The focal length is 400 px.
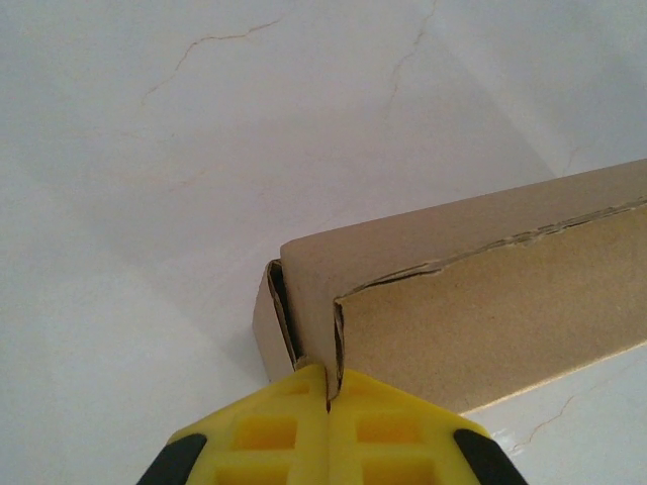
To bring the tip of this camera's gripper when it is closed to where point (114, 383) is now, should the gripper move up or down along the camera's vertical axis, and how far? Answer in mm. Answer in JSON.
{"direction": "down", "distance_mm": 46}

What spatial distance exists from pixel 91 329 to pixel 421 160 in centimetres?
25.2

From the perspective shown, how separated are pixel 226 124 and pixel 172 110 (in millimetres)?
39

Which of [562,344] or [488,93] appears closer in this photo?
[562,344]

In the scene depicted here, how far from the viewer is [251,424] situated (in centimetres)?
7.0

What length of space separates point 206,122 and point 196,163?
3.2 cm

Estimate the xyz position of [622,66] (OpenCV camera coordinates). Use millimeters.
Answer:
(289, -170, 381)

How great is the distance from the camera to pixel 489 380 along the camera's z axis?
0.343 ft

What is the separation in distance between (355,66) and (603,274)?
0.258m

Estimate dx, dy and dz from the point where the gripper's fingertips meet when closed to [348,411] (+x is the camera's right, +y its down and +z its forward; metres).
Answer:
(0.003, -0.004, -0.023)

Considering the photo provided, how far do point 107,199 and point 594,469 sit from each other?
37.1 cm

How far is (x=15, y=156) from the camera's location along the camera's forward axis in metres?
0.248

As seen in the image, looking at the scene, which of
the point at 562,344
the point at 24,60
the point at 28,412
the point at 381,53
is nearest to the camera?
the point at 562,344

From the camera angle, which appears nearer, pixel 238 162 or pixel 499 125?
pixel 238 162

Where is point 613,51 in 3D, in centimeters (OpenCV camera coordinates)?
(28.2, -18.6, 38.4)

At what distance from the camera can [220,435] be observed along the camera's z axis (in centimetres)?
6.3

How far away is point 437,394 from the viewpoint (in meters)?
0.101

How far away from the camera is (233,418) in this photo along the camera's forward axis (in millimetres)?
69

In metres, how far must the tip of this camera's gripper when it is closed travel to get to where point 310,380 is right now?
0.012

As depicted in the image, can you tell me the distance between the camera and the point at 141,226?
25.2cm

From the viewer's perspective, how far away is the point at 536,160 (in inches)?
12.97

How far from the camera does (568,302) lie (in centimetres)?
11.3

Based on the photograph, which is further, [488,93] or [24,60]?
[488,93]

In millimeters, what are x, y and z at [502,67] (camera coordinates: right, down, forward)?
(159, -155, 350)

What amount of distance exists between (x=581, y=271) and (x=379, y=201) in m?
0.182

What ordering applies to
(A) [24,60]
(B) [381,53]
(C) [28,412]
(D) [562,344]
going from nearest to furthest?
(D) [562,344] < (C) [28,412] < (A) [24,60] < (B) [381,53]

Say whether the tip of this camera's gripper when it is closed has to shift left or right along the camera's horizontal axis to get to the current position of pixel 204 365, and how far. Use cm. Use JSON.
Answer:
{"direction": "left", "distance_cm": 7.3}
